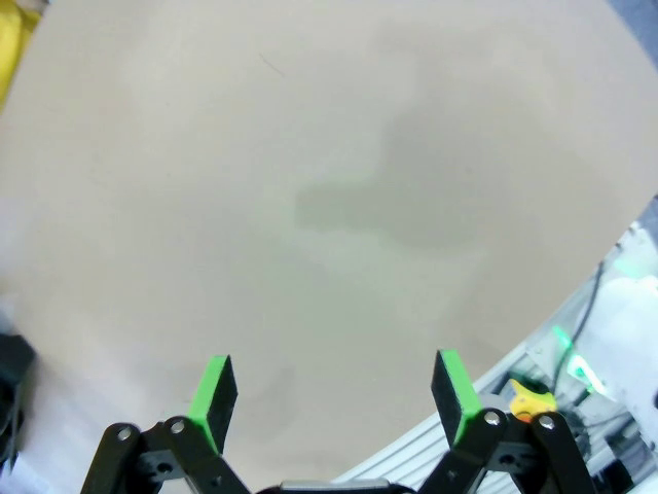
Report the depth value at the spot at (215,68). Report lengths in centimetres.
26.4
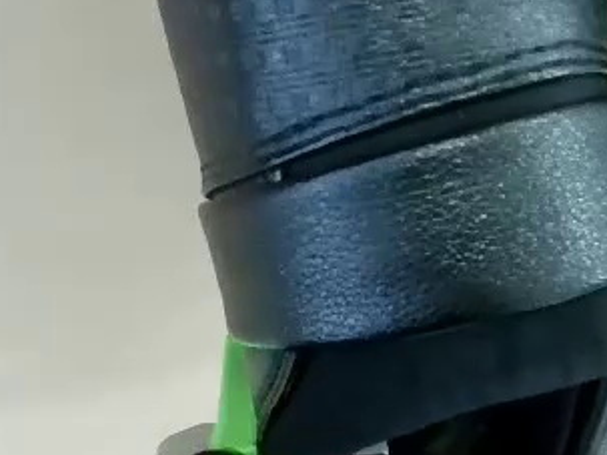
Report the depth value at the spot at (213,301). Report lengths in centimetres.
28.7
